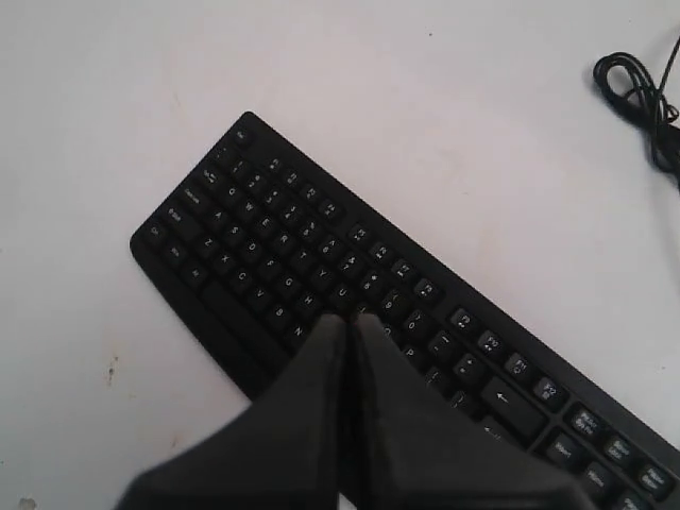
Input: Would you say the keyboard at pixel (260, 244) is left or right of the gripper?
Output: left
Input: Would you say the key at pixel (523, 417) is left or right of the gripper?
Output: right
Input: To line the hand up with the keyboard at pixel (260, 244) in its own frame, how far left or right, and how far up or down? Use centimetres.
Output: 5.2 left and 5.8 down
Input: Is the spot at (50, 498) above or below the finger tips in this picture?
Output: below
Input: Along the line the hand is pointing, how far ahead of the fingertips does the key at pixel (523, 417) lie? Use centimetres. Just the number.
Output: 12.9
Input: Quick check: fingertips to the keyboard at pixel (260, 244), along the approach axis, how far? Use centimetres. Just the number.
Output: 23.2
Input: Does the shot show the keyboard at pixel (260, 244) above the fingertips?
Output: yes
